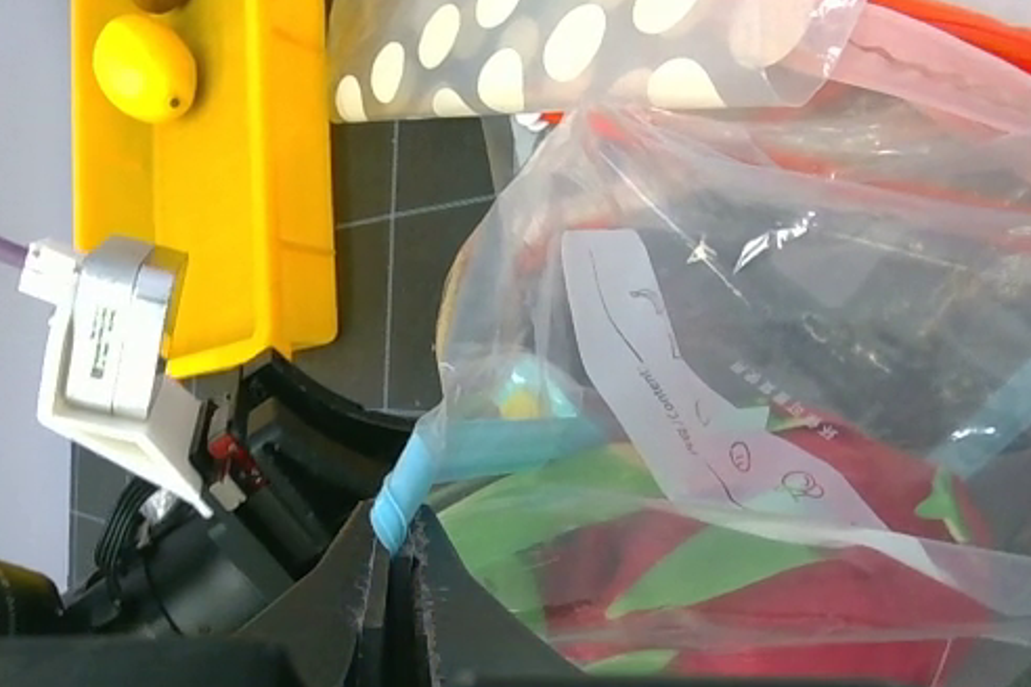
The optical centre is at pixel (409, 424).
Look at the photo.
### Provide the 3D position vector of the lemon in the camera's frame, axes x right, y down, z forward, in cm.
[-18.2, -25.0, 55.8]

